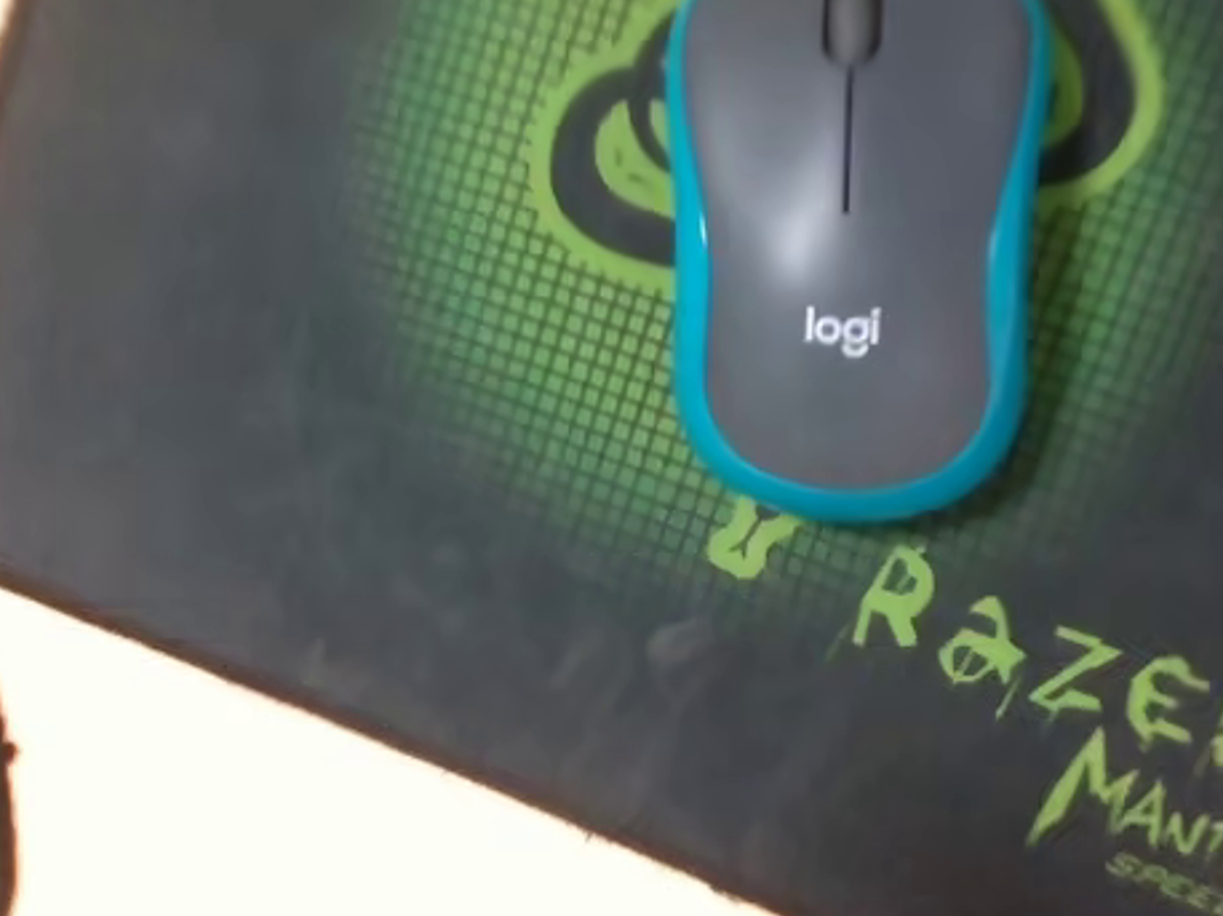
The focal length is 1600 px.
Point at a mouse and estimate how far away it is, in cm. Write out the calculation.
Position in the image: (855, 60)
Endpoints: (676, 213), (1032, 213)
Span in the image = 1032 - 676 = 356 px
True span ~ 5.4 cm
Depth = focal length * true span / span in the image = 1600 * 5.4 / 356 = 24.3 cm
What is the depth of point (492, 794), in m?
0.297
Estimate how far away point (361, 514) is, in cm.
29.6
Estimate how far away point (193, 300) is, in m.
0.299
